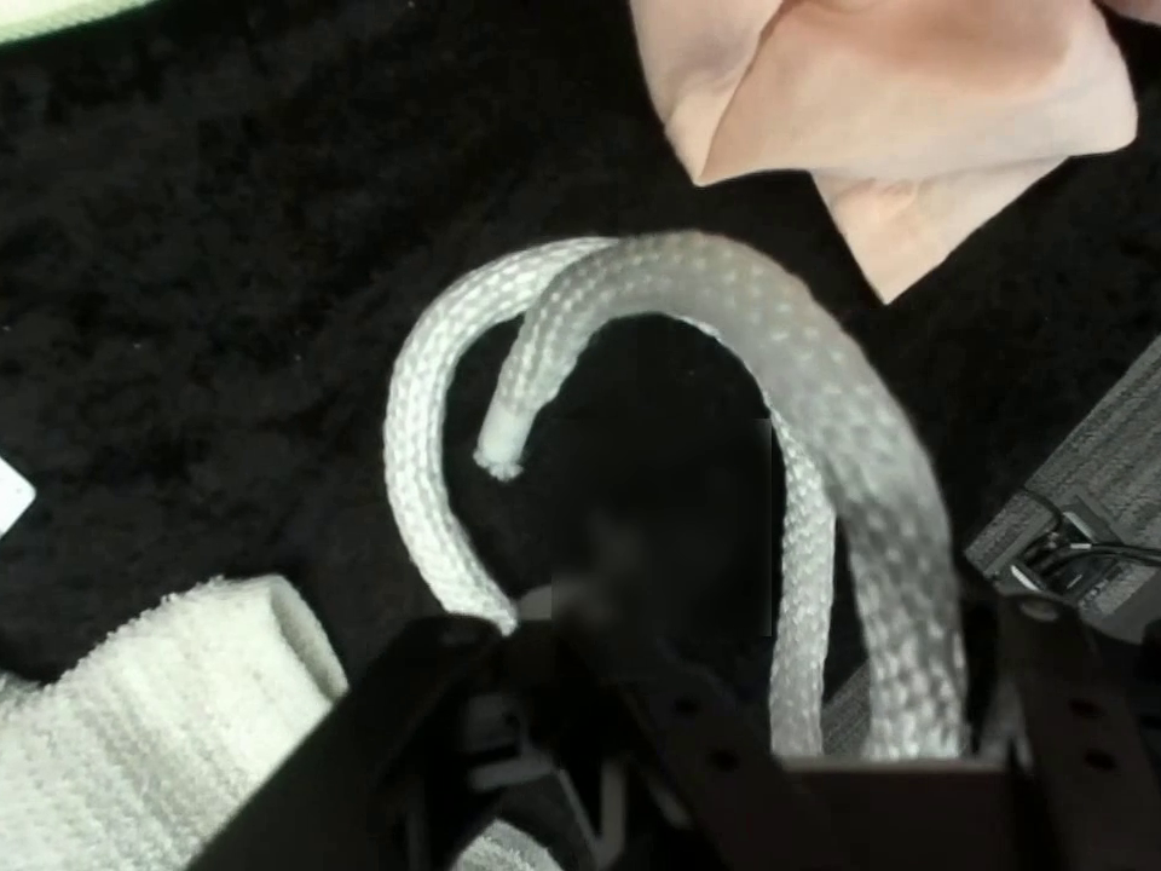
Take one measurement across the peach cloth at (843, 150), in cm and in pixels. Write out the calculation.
Actual size ≈ 9.5 cm
Edges: (676, 150), (1110, 150)
Apparent size = 1110 - 676 = 434 px
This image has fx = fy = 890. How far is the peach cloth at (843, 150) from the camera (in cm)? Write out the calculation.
Distance = focal length × actual size / apparent size = 890 × 9.5 / 434 = 19.5 cm
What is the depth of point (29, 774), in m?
0.20
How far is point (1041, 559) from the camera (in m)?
1.29
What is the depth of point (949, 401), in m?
0.23
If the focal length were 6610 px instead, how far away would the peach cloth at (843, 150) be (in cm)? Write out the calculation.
Distance = focal length × actual size / apparent size = 6610 × 9.5 / 434 = 144.7 cm
